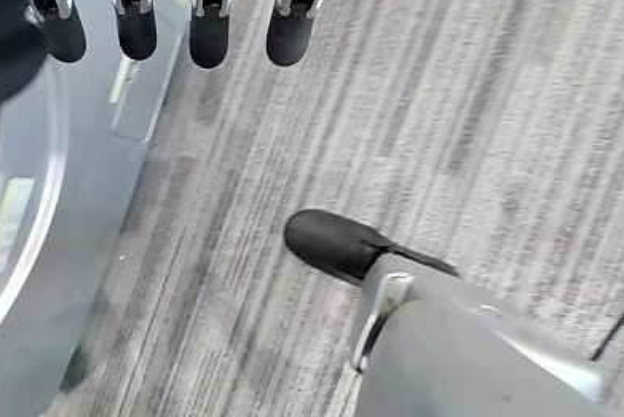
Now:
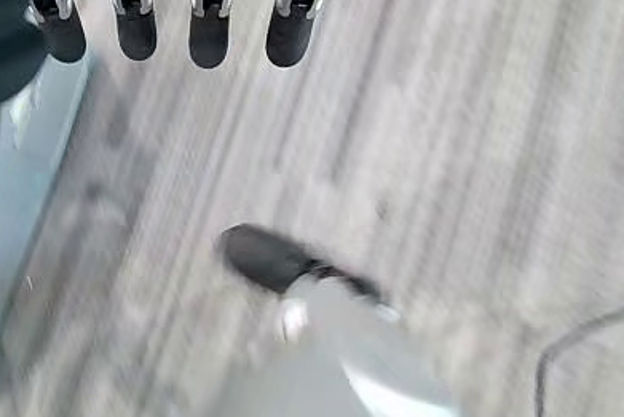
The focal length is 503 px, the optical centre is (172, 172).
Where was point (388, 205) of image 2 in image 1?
[516, 196]
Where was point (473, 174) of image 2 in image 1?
[619, 166]
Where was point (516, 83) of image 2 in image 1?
out of view
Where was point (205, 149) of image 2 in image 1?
[307, 129]
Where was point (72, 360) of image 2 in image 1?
[165, 337]
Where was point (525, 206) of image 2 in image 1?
out of view
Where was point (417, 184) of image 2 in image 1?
[551, 174]
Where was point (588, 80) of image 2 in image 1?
out of view
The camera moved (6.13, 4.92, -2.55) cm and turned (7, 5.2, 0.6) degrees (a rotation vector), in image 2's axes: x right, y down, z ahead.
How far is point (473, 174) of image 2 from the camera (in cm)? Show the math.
Match in image 1: (619, 166)
Lens distortion: small
Without the rotation = (619, 166) rotated by (-7, -5.2, -0.6) degrees = (545, 222)
Parallax in x = 545 - 473 = 72 px
Pixels from centre = 545 - 172 = 373 px
Depth = (focal length * move right - pixels from centre * move ahead) / parallax = (503 * 6.13 - 373 * (-2.55)) / 72 = (3083.39 - (-951.15)) / 72 = 4034.54 / 72 = 56.0 cm
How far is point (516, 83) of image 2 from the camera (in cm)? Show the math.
Match in image 1: out of view, so can't triangulate
Estimated depth ≈ 55.8 cm
